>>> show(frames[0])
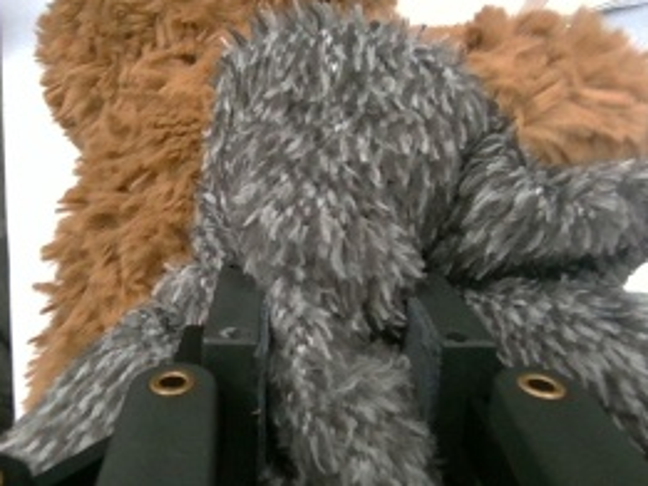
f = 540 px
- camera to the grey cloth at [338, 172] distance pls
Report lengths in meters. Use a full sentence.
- The scene depth at the grey cloth at [338, 172] is 0.095 m.
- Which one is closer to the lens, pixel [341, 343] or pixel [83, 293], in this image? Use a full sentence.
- Of pixel [341, 343] and pixel [83, 293], the lower depth value goes to pixel [341, 343].
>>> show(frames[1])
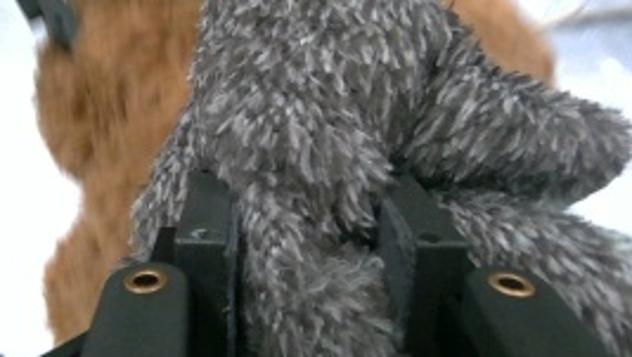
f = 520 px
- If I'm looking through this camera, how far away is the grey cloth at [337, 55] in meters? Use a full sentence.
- The distance from the camera to the grey cloth at [337, 55] is 0.094 m.
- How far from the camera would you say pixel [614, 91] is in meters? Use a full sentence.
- Relative to the camera, pixel [614, 91] sits at a depth of 0.336 m.
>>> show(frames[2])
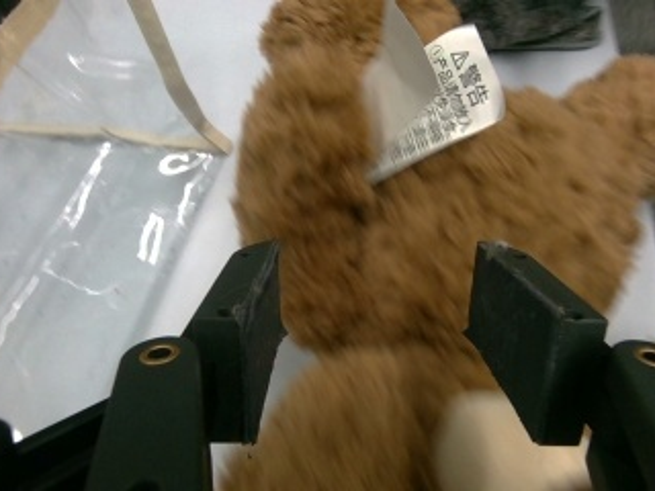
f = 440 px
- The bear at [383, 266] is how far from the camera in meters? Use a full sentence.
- The camera sees the bear at [383, 266] at a depth of 0.177 m.
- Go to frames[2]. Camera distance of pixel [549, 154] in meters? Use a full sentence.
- The z-distance from the camera to pixel [549, 154] is 0.171 m.
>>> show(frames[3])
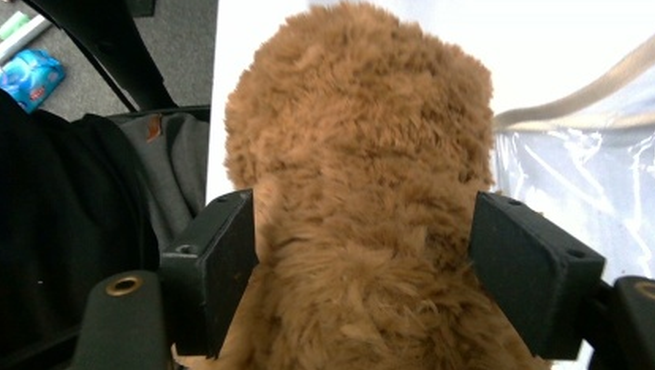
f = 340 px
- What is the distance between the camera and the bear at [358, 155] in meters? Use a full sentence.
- Seen from the camera, the bear at [358, 155] lies at a depth of 0.123 m.
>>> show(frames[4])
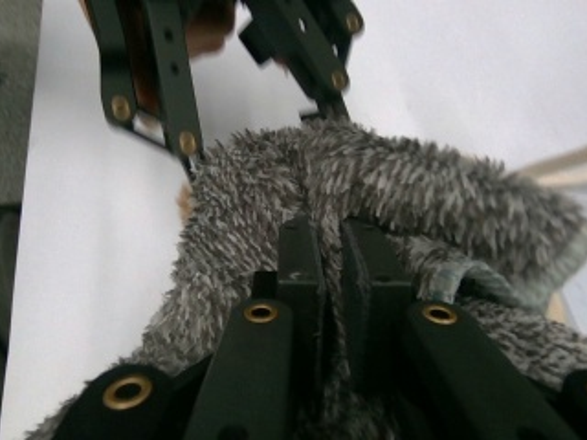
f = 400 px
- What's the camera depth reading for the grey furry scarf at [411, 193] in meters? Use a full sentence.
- In camera coordinates, the grey furry scarf at [411, 193] has a depth of 0.097 m.
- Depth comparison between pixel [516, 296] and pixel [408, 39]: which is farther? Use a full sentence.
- Seen from the camera, of pixel [516, 296] and pixel [408, 39] the further one is pixel [408, 39].
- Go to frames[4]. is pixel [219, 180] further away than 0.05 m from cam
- yes
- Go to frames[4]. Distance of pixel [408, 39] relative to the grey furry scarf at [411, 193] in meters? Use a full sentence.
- The 3D distance between the grey furry scarf at [411, 193] and pixel [408, 39] comes to 0.276 m.
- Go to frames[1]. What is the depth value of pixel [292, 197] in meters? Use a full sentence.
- The depth of pixel [292, 197] is 0.087 m.
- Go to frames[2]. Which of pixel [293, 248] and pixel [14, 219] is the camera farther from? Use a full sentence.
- Comparing pixel [14, 219] and pixel [293, 248], the more distant object is pixel [14, 219].
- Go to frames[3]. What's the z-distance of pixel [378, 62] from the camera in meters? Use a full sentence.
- From where the picture was taken, pixel [378, 62] is about 0.131 m away.
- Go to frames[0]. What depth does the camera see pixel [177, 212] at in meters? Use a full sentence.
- Along the camera's viewing axis, pixel [177, 212] is 0.162 m out.
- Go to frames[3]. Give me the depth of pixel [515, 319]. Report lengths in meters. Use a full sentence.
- Relative to the camera, pixel [515, 319] sits at a depth of 0.077 m.
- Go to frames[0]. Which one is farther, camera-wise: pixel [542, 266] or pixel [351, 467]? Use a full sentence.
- In terms of distance to the camera, between pixel [542, 266] and pixel [351, 467] the larger belongs to pixel [542, 266].
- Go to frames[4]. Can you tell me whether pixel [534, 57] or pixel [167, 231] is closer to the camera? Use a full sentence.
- From the camera's viewpoint, the closer of pixel [534, 57] and pixel [167, 231] is pixel [167, 231].
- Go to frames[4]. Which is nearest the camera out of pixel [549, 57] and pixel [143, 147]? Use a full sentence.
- Looking at pixel [549, 57] and pixel [143, 147], the camera sits closer to pixel [143, 147].
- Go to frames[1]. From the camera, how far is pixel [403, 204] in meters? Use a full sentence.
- Seen from the camera, pixel [403, 204] lies at a depth of 0.087 m.
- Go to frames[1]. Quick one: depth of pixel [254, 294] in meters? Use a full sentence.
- Along the camera's viewing axis, pixel [254, 294] is 0.080 m out.
